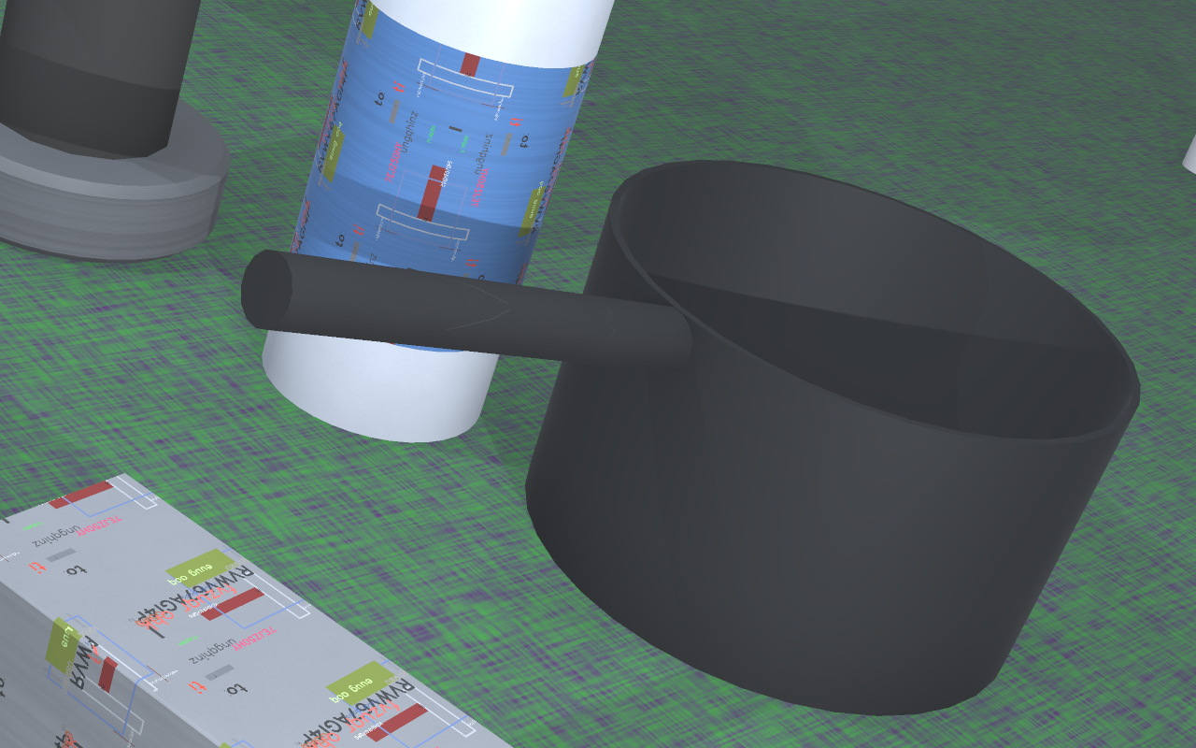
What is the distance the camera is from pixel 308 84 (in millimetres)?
1078

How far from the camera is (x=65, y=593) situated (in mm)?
500

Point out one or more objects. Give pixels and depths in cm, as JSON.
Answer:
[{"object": "pot", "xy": [765, 464], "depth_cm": 68.6}]

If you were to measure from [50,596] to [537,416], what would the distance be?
36.6cm

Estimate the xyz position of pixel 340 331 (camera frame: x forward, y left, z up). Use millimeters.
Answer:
(584, 71, 12)

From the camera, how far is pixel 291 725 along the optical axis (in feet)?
1.584

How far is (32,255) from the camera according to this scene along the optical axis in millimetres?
834

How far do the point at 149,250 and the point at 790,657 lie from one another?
316 millimetres

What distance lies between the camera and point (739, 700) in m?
0.715

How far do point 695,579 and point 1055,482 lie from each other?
124mm

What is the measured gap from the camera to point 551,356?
650mm

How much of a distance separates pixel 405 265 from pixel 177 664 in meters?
0.291

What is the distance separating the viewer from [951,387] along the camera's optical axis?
856 millimetres

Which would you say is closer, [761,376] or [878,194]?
[761,376]

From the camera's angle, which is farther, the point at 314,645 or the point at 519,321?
the point at 519,321

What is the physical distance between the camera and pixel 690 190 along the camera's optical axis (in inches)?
32.27

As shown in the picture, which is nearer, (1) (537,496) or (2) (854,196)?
(1) (537,496)

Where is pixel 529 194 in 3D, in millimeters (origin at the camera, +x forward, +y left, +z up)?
(764, 25, 65)
